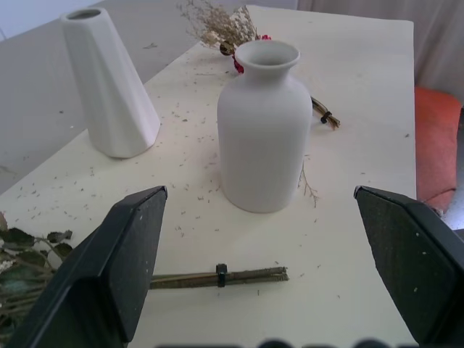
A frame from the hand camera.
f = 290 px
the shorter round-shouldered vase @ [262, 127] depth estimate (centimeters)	20.3
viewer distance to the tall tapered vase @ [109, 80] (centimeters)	26.5
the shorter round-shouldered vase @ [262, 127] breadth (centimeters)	7.0
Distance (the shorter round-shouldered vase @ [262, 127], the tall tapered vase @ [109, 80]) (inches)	6.3
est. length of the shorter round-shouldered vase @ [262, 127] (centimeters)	14.2
